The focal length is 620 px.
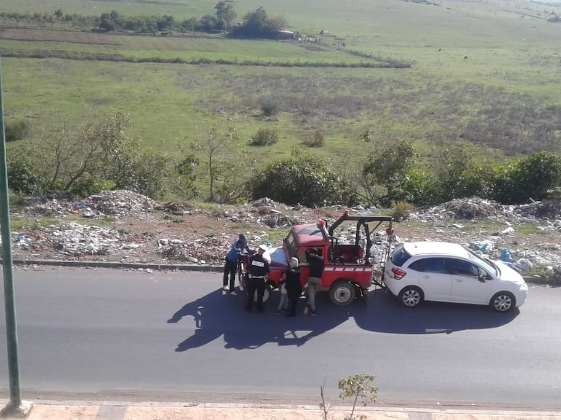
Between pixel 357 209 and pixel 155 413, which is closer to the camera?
pixel 155 413

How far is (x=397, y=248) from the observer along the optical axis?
13.8 meters

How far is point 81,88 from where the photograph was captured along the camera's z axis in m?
59.7

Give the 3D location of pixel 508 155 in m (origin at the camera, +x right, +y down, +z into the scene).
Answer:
(15.51, -3.75, 42.66)

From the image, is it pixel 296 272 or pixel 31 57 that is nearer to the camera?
pixel 296 272

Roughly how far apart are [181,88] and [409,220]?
4848 centimetres

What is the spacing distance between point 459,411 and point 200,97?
52.8 metres

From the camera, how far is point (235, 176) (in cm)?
2675

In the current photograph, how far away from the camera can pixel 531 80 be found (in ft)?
264

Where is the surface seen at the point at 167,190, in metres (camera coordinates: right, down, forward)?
(-4.64, -0.82, 25.30)

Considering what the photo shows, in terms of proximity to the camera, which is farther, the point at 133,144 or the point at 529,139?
the point at 529,139

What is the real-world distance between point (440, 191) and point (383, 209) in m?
2.94

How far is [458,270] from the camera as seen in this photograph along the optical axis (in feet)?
42.6

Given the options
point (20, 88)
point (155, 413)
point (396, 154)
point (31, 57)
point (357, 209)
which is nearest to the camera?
point (155, 413)

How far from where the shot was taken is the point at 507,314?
1310 centimetres

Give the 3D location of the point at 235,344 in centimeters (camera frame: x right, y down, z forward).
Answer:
(-84, 248, 1139)

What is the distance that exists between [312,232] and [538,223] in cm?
949

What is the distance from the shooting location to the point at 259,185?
24.2 meters

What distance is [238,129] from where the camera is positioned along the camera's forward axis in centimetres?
4652

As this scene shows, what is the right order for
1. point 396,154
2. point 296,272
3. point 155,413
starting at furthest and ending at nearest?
1. point 396,154
2. point 296,272
3. point 155,413

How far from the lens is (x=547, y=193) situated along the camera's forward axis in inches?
871

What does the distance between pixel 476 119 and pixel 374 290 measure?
44.8 meters

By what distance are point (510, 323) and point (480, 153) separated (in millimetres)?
30328
